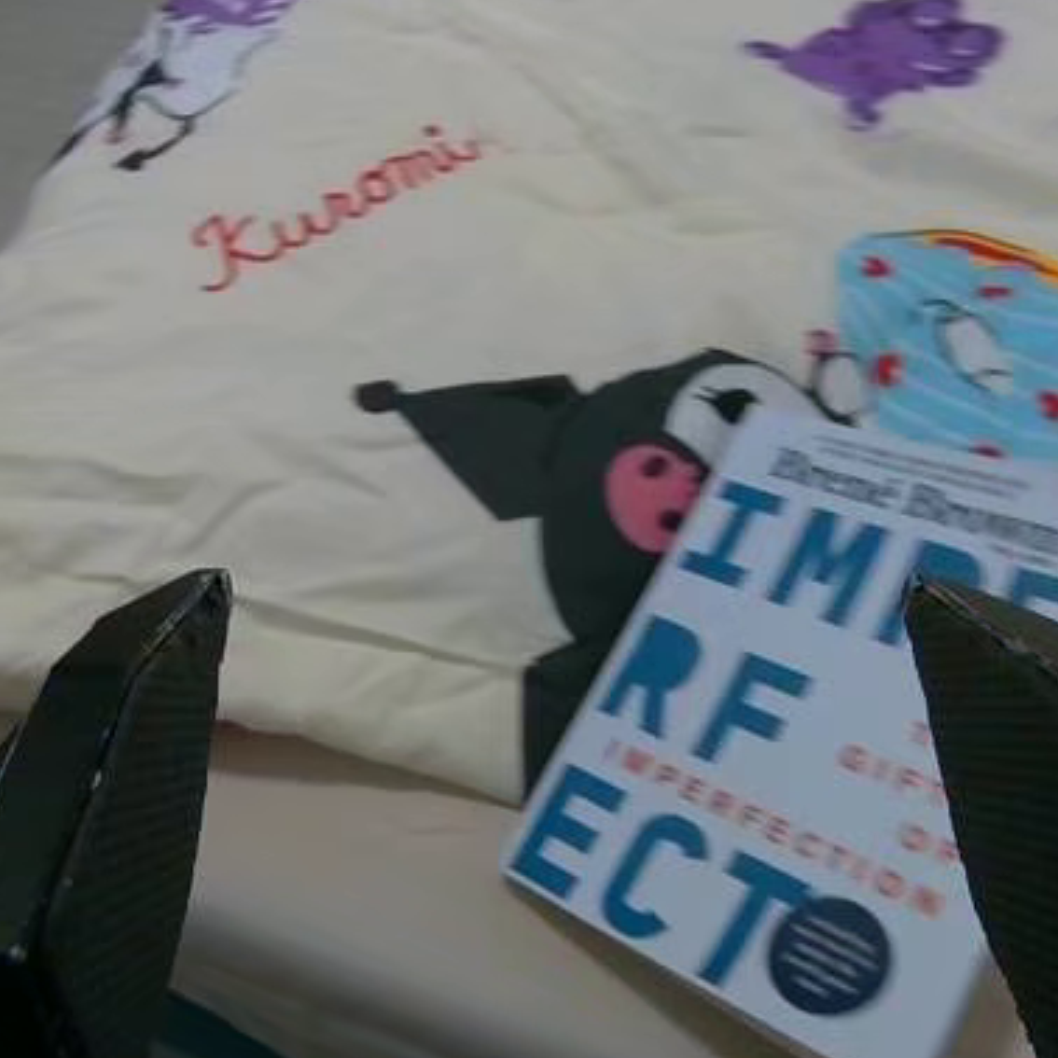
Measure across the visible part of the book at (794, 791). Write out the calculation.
Real size ≈ 19.5 cm
Endpoints: (707, 995), (942, 447)
Size in the image = √((942 - 707)² + (995 - 447)²) = 596 px
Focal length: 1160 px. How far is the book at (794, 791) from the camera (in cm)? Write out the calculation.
Depth = focal length × real size / size in the image = 1160 × 19.5 / 596 = 38.0 cm
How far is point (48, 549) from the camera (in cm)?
42.3
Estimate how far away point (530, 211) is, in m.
0.504
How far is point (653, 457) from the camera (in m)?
0.430
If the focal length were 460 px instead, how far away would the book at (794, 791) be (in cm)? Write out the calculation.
Depth = focal length × real size / size in the image = 460 × 19.5 / 596 = 15.1 cm
